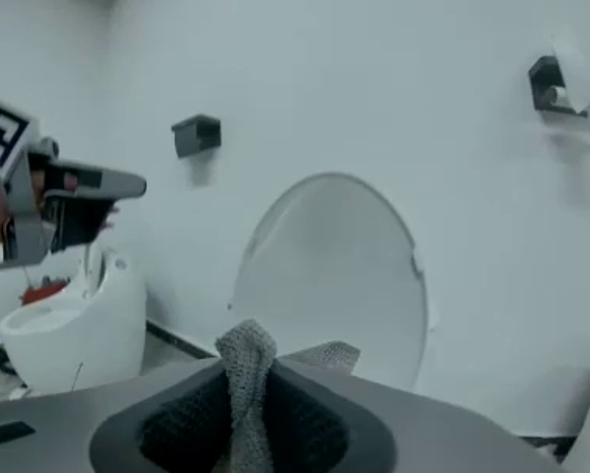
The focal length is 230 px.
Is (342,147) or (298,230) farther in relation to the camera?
(342,147)

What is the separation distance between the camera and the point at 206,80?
86.2 cm

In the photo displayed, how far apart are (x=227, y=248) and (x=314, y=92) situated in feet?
2.117

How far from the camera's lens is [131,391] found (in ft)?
0.197

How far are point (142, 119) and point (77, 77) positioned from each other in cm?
96.0

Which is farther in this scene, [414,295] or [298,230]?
[298,230]

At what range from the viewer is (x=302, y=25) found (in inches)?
26.40

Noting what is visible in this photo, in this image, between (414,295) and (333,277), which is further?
(333,277)

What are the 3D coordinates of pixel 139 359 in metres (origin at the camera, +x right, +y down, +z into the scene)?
(-0.720, 0.602, 0.899)

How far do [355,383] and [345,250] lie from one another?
0.310 metres

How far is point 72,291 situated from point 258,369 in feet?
4.351

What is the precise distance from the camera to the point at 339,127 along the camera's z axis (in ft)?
2.245

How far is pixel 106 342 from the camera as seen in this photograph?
73.1cm

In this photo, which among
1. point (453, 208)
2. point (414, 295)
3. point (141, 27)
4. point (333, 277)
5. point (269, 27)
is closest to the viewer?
point (414, 295)

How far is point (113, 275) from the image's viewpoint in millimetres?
777

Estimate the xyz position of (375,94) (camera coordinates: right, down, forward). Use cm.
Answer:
(24.3, -40.5, 62.8)

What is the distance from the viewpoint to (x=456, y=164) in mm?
572

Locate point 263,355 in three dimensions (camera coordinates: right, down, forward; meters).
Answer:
(-0.013, 0.052, 0.096)

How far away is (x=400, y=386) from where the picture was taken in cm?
31.1

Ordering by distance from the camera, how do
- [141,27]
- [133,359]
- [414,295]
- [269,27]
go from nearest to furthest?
1. [414,295]
2. [269,27]
3. [133,359]
4. [141,27]

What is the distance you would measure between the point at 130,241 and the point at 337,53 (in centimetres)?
144.5

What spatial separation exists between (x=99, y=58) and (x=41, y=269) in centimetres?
172.9

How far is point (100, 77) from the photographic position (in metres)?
1.268
